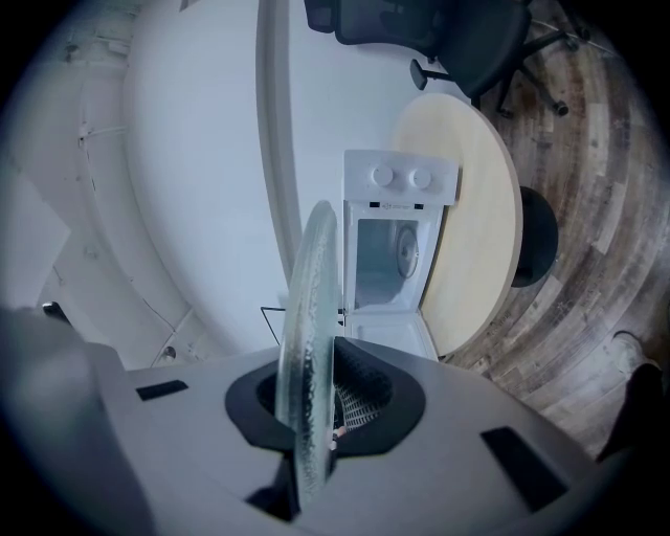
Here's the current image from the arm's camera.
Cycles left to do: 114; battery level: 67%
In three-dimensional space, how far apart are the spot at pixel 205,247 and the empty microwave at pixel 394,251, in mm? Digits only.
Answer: 1467
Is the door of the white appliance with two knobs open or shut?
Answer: The door is open.
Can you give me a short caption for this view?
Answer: Glass disc held near an open microwave
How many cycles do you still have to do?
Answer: I have 114 cycles left to do.
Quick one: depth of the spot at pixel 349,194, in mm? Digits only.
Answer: 282
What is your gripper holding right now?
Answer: A clear glass disc, like a plate
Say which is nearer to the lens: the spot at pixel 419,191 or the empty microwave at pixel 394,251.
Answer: spot at pixel 419,191
